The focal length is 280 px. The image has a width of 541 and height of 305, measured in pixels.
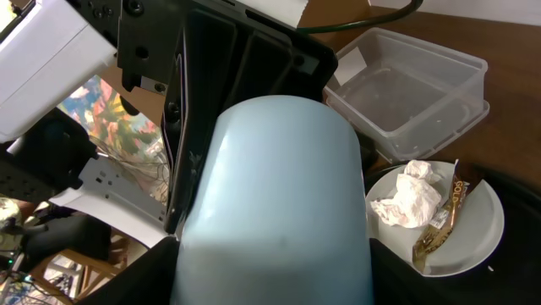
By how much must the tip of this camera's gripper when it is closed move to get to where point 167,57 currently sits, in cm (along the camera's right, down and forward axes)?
(-5.1, -8.3, 4.4)

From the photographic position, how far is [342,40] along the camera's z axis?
0.899 m

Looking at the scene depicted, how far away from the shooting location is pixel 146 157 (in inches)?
97.94

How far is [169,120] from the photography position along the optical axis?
0.434 ft

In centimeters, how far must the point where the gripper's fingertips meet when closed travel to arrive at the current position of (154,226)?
35.3

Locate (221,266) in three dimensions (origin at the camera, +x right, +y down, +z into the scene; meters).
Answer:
(-0.012, 0.030, 0.071)

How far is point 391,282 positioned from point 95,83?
248.8 centimetres

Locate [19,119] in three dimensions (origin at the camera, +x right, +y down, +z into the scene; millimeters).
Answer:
(-232, -31, 253)

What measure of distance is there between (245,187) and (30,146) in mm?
329

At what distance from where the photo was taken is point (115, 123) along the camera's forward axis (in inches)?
89.37

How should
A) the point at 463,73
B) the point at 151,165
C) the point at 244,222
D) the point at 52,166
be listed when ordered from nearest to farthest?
the point at 244,222, the point at 52,166, the point at 463,73, the point at 151,165

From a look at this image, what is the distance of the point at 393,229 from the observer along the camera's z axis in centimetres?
43.9

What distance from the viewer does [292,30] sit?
0.137 meters

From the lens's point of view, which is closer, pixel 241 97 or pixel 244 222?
pixel 244 222

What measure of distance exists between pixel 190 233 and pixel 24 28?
0.721ft

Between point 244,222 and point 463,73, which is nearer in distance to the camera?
point 244,222

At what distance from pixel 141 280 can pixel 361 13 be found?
1067 mm

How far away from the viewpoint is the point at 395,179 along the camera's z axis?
1.570 feet

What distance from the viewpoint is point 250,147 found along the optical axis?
8.5 cm

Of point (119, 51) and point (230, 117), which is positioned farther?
point (119, 51)

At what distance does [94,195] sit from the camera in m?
0.339

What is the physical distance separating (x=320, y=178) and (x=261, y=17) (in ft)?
0.296

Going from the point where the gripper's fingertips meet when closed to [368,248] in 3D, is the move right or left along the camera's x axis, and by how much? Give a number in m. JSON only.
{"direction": "right", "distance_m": 0.032}

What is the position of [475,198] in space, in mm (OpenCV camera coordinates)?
(301, 67, 394)

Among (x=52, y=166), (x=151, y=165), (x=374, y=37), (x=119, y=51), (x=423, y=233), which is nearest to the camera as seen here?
(x=119, y=51)

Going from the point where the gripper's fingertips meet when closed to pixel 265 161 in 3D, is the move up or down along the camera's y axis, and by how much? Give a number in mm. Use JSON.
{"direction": "up", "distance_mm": 32}

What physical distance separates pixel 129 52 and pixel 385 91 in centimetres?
62.2
